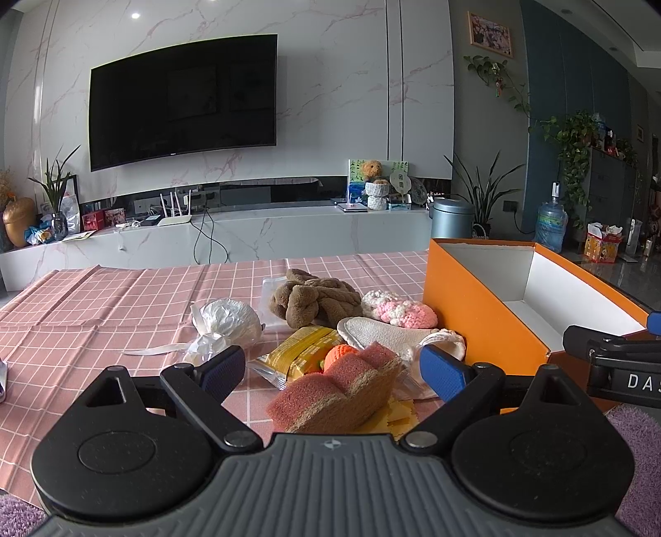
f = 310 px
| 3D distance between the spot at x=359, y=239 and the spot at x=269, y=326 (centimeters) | 135.3 |
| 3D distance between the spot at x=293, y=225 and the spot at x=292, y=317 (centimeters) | 129.8 |
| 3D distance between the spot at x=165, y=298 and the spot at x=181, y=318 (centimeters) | 9.6 |
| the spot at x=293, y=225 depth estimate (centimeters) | 162.2 |
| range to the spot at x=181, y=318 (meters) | 0.445 |
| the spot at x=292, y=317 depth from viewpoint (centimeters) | 37.3 |
